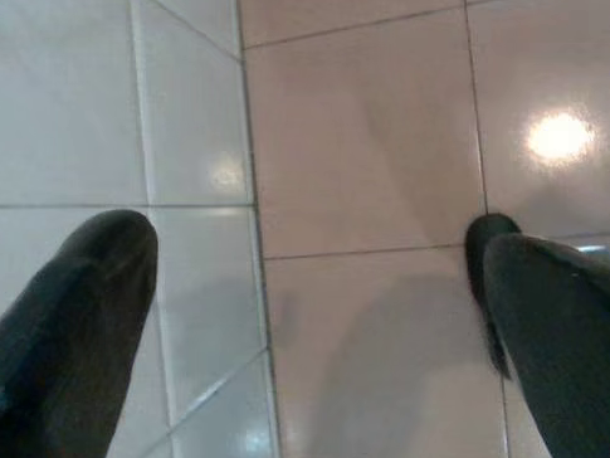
Operator: How far would I have to move to get from point 356,89 to point 472,433 in a straight line? In centimeters, please. A rough figure will do. Number only.
Robot: 45
Operator: Any idea how far point 305,58 is from point 223,212? In centimeters, please. A rough figure will do. Number only.
Robot: 24
Operator: What's the distance to point 223,212 from the camera position? In centimeters, please. A rough figure will do. Number only.
Robot: 60
